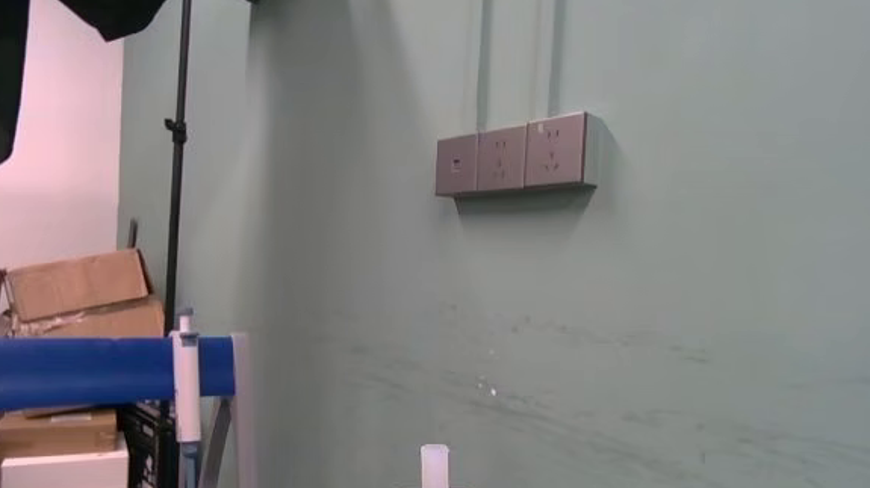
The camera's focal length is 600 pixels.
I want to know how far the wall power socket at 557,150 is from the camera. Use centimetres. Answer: I'd say 75.0 cm.
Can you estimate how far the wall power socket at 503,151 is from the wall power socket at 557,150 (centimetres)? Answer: About 9.1 cm apart.
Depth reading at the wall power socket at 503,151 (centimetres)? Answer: I'd estimate 82.0 cm.
